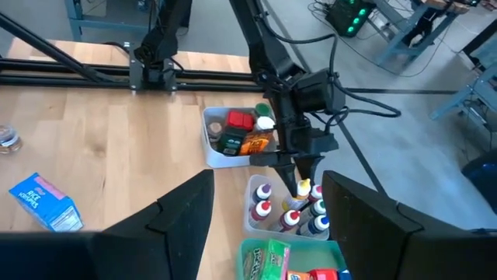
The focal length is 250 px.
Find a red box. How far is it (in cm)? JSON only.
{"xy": [241, 120], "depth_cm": 64.2}
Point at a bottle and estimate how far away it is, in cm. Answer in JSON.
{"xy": [287, 222], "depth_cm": 50.4}
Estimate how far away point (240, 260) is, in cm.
46.8
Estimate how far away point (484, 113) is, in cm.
265.3
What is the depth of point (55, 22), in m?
1.935
